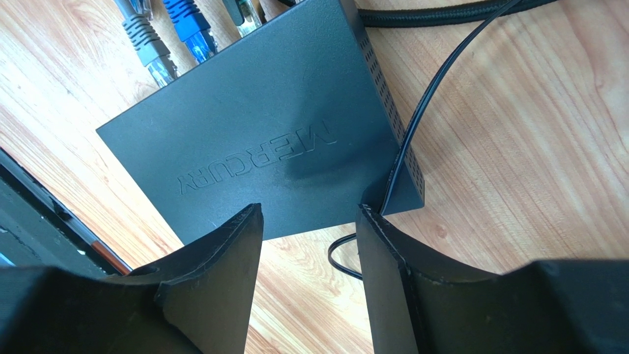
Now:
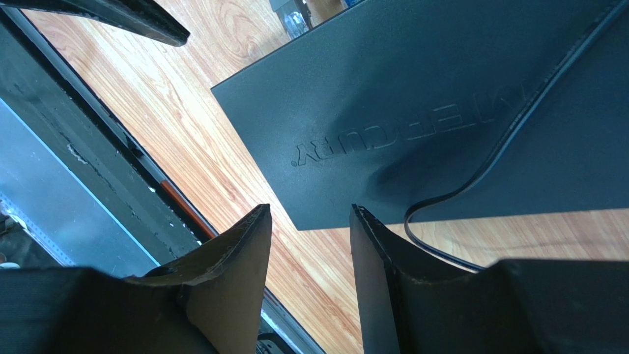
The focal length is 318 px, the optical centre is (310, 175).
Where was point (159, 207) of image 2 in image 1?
[90, 269]
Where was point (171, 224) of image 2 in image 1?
hidden
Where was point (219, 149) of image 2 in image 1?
[147, 208]
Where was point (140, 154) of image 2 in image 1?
[68, 217]
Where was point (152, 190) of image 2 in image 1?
[82, 252]
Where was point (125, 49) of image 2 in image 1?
[49, 122]
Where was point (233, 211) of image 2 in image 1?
hidden
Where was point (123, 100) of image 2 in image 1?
[47, 167]
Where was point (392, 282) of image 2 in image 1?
on the gripper
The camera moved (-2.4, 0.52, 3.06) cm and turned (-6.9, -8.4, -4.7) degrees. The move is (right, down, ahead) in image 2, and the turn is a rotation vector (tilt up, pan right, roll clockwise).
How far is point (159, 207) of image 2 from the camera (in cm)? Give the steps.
Same point in image 1: (90, 269)
Lens distortion: small
Without the rotation = (90, 269) rotated by (6.9, 8.4, 4.7) degrees = (152, 208)
Parallax in x = 152 − 159 = -7 px, too small to triangulate
Depth ≈ 32.9 cm
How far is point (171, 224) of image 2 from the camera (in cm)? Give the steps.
Same point in image 1: hidden, so can't triangulate
Depth ≈ 33.5 cm
